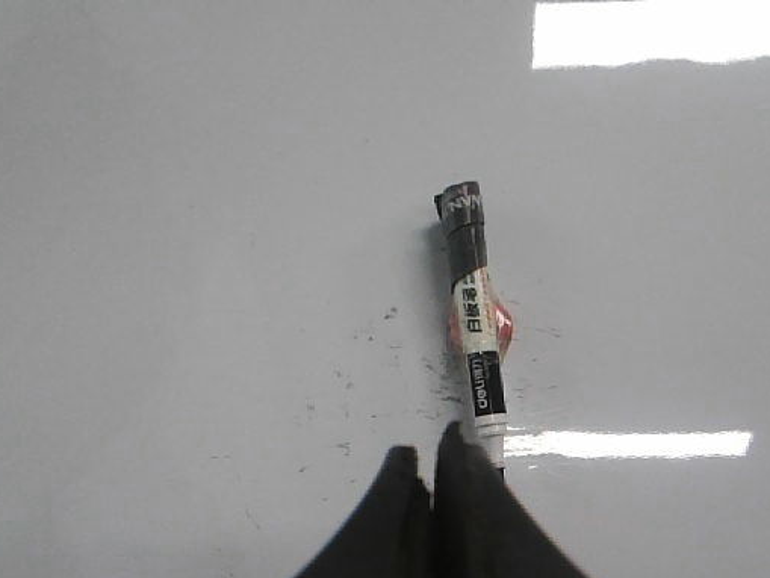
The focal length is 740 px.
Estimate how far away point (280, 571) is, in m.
0.33
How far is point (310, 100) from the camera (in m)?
0.37
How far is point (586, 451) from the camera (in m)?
0.34
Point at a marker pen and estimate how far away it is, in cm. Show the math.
Location: (480, 324)
Edges: (446, 188), (506, 427)
Apparent size = √((506 − 446)² + (427 − 188)²) = 246 px
Actual size ≈ 11.1 cm
Distance from the camera = focal length × actual size ÷ apparent size = 740 × 11.1 ÷ 246 = 33.4 cm
